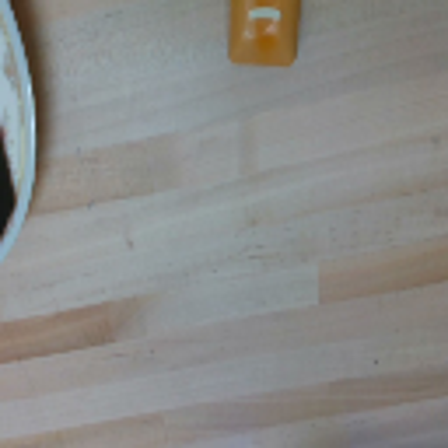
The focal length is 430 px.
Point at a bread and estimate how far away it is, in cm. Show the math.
Position in the image: (264, 29)
Endpoints: (229, 33), (295, 33)
Apparent span = 295 − 229 = 66 px
Physical span ≈ 4.4 cm
Depth = focal length × physical span / apparent span = 430 × 4.4 / 66 = 28.7 cm
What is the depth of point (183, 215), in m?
0.35
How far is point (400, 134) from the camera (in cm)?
32.7
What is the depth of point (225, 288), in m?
0.37
